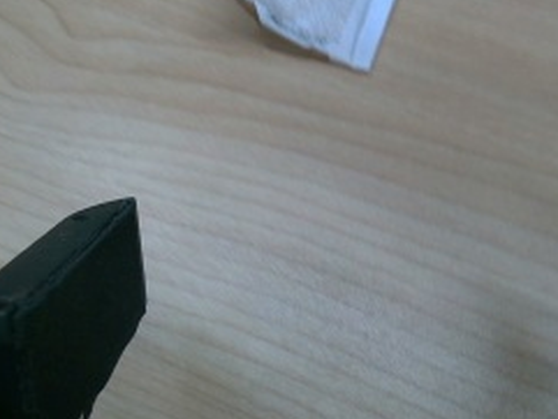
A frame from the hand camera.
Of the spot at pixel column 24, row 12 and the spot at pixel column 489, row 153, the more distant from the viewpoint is the spot at pixel column 24, row 12.
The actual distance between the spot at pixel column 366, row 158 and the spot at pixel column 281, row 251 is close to 36 mm.
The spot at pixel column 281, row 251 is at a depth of 131 mm.
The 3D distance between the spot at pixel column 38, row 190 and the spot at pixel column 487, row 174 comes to 125 mm.
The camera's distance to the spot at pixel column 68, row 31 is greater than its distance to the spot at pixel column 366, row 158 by 34 mm.
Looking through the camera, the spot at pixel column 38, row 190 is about 147 mm away.
